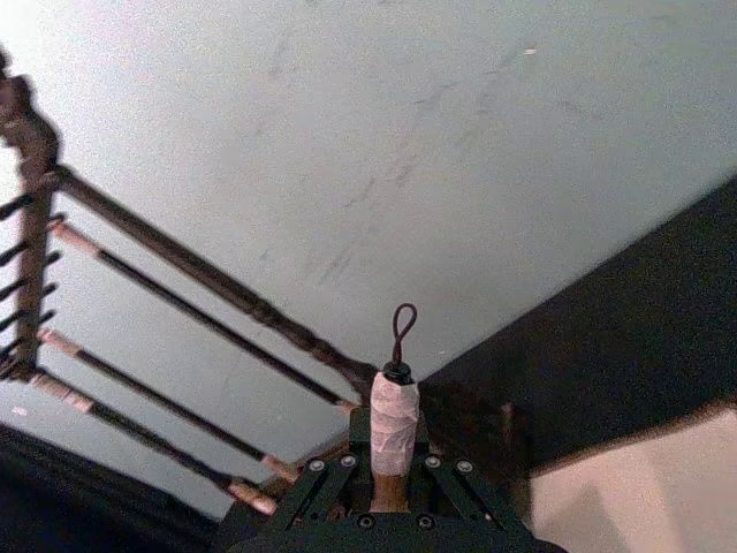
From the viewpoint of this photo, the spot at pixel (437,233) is 382 mm away.
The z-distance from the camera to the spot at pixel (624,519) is 224 mm.
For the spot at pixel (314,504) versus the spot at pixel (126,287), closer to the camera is the spot at pixel (314,504).
